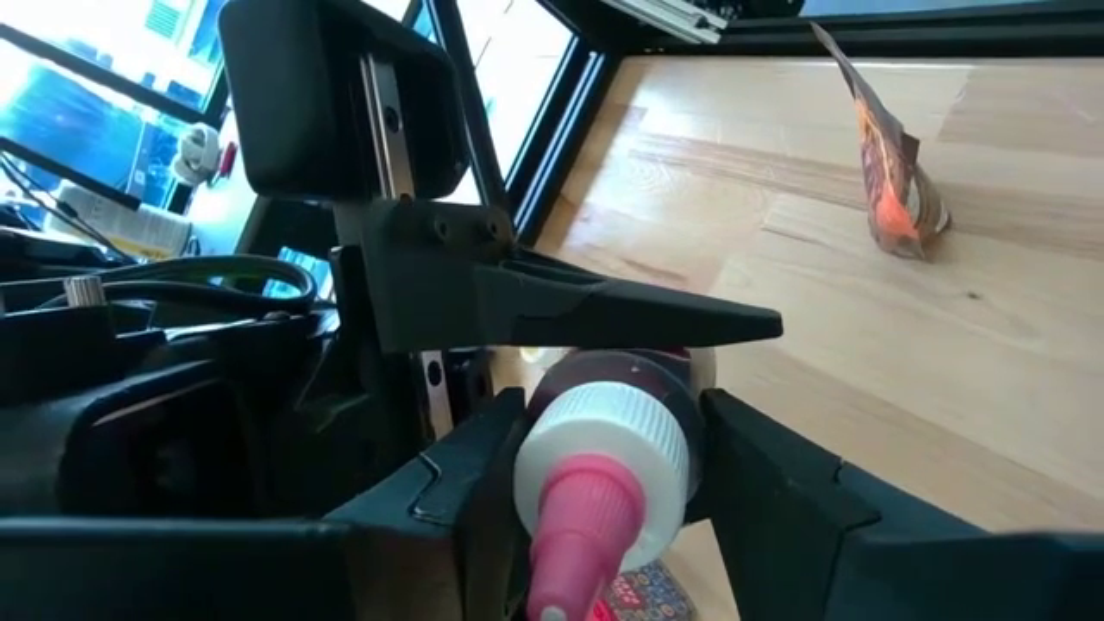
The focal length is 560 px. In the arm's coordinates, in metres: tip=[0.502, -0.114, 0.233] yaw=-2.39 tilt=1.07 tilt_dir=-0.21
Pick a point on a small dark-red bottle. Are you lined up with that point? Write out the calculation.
Small dark-red bottle: at (608, 383)
Spot straight below the gripper: (608, 413)
Error right in the picture ≈ 0.013 m
Error up in the picture ≈ -0.001 m
Picture right, in the arm's axes = (cos(yaw), sin(yaw)) = (cos(-2.39), sin(-2.39)) = (-0.731, -0.683)
Picture up, in the arm's axes = (-sin(yaw), cos(yaw)) = (0.683, -0.731)
Move = error right · picture right + error up · picture up = 0.013 · (-0.731, -0.683) + (-0.001) · (0.683, -0.731) = (-0.010, -0.008) m
New position = tip + move = (0.502, -0.114) + (-0.010, -0.008) = (0.492, -0.122) m
Distance to move = √((-0.010)² + (-0.008)²) = 0.013 m
Lined up (within 0.02 m)? 0.013 < 0.02, so yes
